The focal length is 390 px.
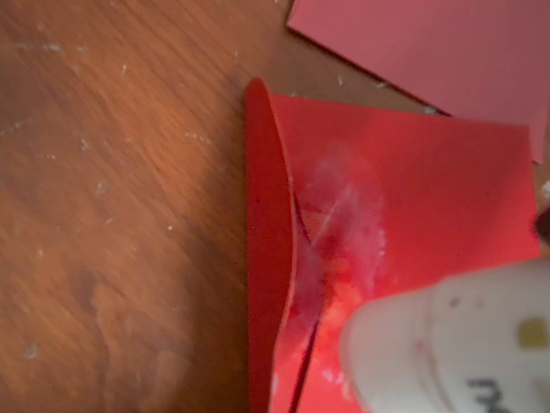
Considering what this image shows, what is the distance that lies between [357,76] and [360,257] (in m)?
0.058

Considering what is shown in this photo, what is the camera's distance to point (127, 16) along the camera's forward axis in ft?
0.364

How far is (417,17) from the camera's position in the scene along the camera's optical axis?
0.154 m

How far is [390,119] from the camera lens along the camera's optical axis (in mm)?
139

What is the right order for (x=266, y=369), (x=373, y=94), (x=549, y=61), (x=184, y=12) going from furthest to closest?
(x=549, y=61)
(x=373, y=94)
(x=184, y=12)
(x=266, y=369)

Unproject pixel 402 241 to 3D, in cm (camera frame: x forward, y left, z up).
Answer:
(13.2, -4.0, -1.1)

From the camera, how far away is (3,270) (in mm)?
87

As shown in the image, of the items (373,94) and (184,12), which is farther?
(373,94)

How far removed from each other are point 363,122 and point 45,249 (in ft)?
0.339

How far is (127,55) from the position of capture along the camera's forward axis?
10.9 cm

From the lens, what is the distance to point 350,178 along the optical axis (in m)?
0.129

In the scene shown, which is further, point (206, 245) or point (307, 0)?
point (307, 0)

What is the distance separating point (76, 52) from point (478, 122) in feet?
0.461

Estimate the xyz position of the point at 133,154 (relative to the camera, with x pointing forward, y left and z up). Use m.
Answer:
(0.104, 0.040, 0.014)

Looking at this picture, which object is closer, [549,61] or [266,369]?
[266,369]

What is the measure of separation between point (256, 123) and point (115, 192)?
43 millimetres

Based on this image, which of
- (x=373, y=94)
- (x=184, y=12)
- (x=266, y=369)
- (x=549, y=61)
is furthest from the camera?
(x=549, y=61)

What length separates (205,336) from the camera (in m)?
0.103

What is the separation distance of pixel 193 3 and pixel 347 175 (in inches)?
2.77

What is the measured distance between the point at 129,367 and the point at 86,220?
0.122 feet

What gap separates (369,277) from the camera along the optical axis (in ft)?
0.409

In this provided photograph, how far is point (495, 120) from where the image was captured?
16.0 cm

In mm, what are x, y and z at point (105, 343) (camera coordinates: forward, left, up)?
(93, 43, -33)
